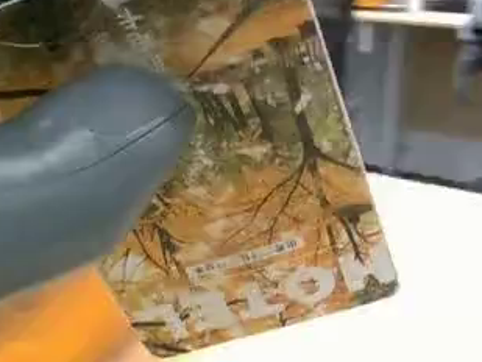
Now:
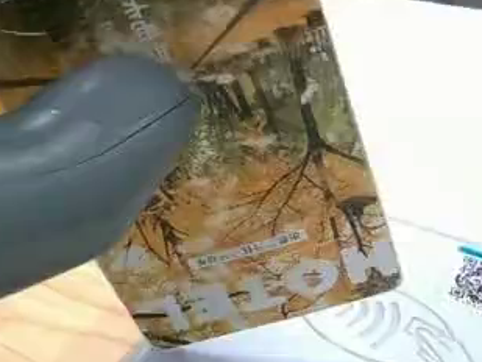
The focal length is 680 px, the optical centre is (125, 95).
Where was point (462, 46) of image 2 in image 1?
[461, 230]
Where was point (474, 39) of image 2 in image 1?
[470, 223]
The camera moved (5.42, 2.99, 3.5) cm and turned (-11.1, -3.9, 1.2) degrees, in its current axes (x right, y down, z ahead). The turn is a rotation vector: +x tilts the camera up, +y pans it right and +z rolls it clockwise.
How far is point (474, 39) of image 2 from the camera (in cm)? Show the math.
In image 1: (470, 223)
Lens distortion: small
With the camera's turn undone = (470, 223) rotated by (11.1, 3.9, -1.2) degrees = (525, 84)
Disparity in x = 525 - 474 = 51 px
Pixels from centre = 525 - 125 = 400 px
Depth = (focal length × move right - pixels from centre × move ahead) / disparity = (680 × 5.42 - 400 × 3.5) / 51 = (3685.6 - 1400) / 51 = 2285.6 / 51 = 44.8 cm
